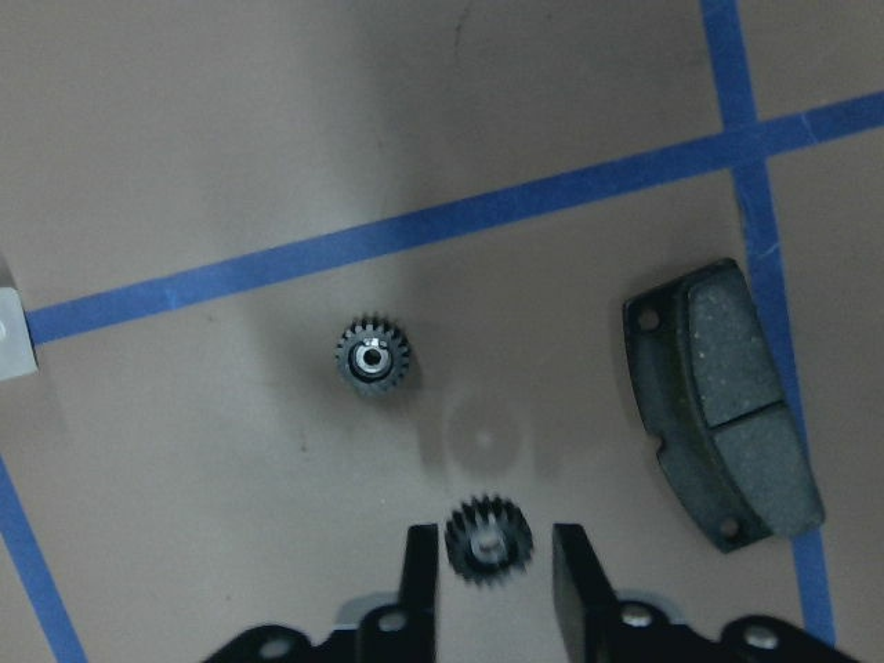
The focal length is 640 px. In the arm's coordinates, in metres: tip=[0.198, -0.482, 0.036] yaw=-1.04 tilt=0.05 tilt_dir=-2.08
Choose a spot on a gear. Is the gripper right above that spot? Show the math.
Gear: pixel (489, 542)
Going straight down, the gripper lands at: (495, 563)
Offset right in the picture ≈ -0.001 m
Offset up in the picture ≈ 0.011 m
Picture right, in the arm's axes = (cos(yaw), sin(yaw)) = (cos(-1.04), sin(-1.04)) = (0.506, -0.862)
Picture up, in the arm's axes = (-sin(yaw), cos(yaw)) = (0.862, 0.506)
Move = offset right × picture right + offset up × picture up = -0.001 × (0.506, -0.862) + 0.011 × (0.862, 0.506) = (0.009, 0.006) m
Target = tip + move = (0.198, -0.482) + (0.009, 0.006) = (0.207, -0.476) m
Distance to move = √(0.009² + 0.006²) = 0.011 m
Lined up (within 0.02 m)? 0.011 < 0.02, so yes
